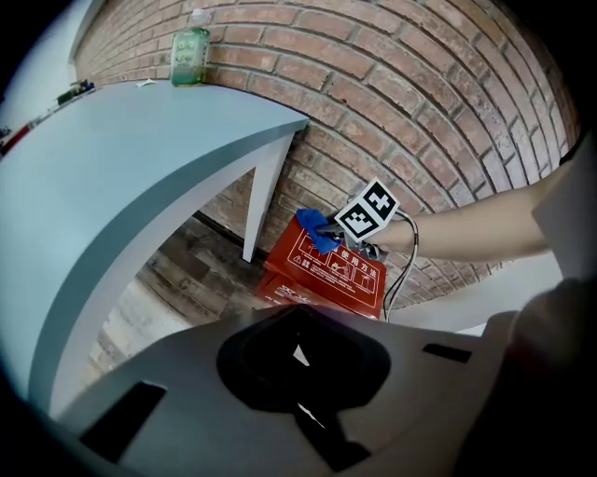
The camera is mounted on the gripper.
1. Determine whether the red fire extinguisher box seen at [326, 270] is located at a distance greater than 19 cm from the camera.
Yes
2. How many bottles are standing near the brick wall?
One
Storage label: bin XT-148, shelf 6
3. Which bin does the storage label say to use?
XT-148
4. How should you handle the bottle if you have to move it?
Grip it gently and keep it upright
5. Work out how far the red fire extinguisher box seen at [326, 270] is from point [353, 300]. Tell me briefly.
Just about 10.8 cm.
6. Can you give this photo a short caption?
Arm reaching toward a red box by a brick wall
